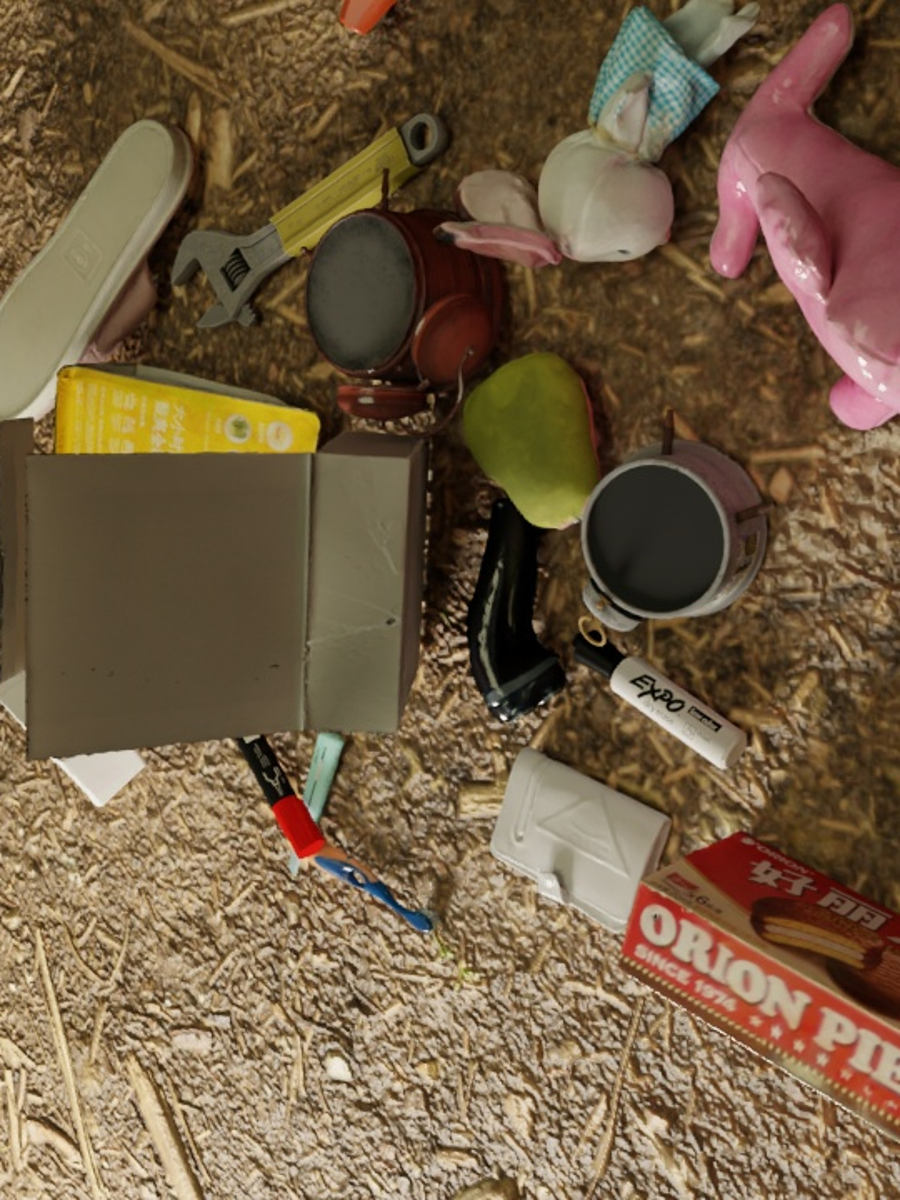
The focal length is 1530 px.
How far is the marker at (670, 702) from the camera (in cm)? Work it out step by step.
Opposite edges: (576, 637), (738, 756)
Physical span parallel to the image plane ≈ 12.1 cm
Span in the image = sqrt((738 - 576)^2 + (756 - 637)^2) = 201 px
Distance = focal length * physical span / span in the image = 1530 * 12.1 / 201 = 92.1 cm
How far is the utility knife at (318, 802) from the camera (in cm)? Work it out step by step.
Opposite edges: (333, 732), (291, 874)
Physical span parallel to the image plane ≈ 10.9 cm
Span in the image = sqrt((333 - 291)^2 + (874 - 732)^2) = 148 px
Distance = focal length * physical span / span in the image = 1530 * 10.9 / 148 = 112.7 cm
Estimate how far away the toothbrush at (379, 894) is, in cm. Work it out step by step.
Opposite edges: (315, 853), (434, 927)
Physical span parallel to the image plane ≈ 10.0 cm
Span in the image = sqrt((434 - 315)^2 + (927 - 853)^2) = 140 px
Distance = focal length * physical span / span in the image = 1530 * 10.0 / 140 = 109.3 cm
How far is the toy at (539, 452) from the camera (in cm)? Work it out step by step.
Opposite edges: (540, 352), (540, 529)
Physical span parallel to the image plane ≈ 10.7 cm
Span in the image = 529 - 352 = 177 px
Distance = focal length * physical span / span in the image = 1530 * 10.7 / 177 = 92.5 cm
